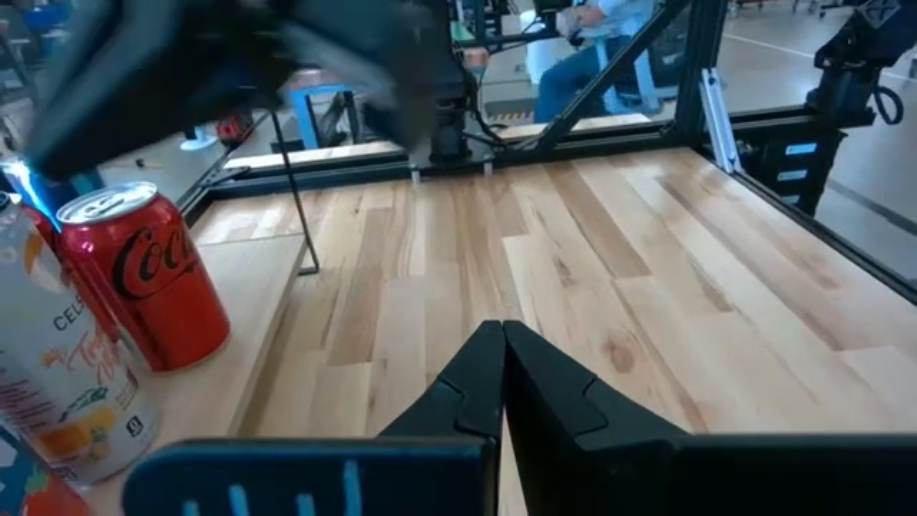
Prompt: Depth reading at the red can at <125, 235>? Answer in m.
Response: 0.272 metres

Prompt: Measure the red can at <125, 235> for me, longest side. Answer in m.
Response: 0.127 metres

